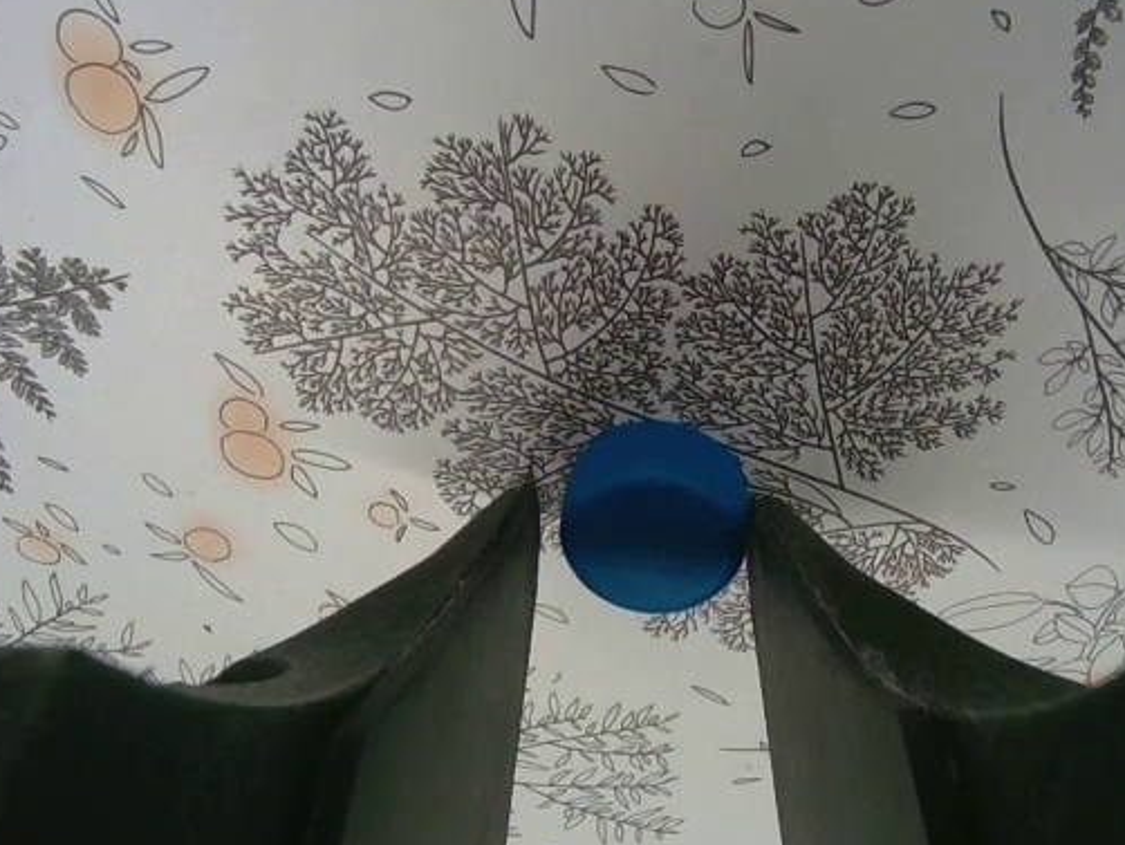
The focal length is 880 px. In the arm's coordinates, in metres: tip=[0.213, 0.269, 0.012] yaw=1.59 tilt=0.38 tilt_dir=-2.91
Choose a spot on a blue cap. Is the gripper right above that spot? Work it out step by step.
Blue cap: at (651, 516)
Going straight down, the gripper lands at: (641, 511)
Gap right in the image: about 0.003 m
Gap up in the image: about 0.007 m
Image right, in the arm's axes = (cos(yaw), sin(yaw)) = (cos(1.59), sin(1.59)) = (-0.019, 1.000)
Image up, in the arm's axes = (-sin(yaw), cos(yaw)) = (-1.000, -0.019)
Move = gap right * image right + gap up * image up = 0.003 * (-0.019, 1.000) + 0.007 * (-1.000, -0.019) = (-0.007, 0.003) m
Goal = tip + move = (0.213, 0.269) + (-0.007, 0.003) = (0.206, 0.272) m
Length of the move = sqrt((-0.007)^2 + 0.003^2) = 0.008 m
Lined up (within 0.02 m)? 0.008 < 0.02, so yes
